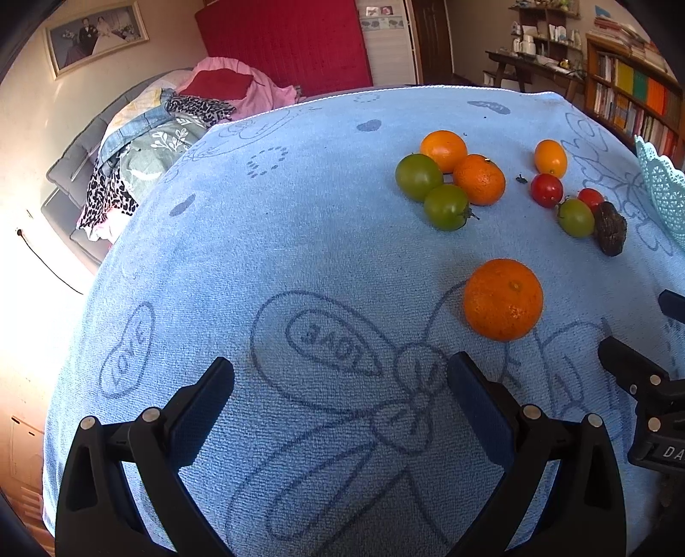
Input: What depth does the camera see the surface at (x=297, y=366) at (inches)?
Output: Approximately 4.8 inches
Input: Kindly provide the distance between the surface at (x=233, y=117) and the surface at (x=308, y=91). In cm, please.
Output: Approximately 189.5 centimetres
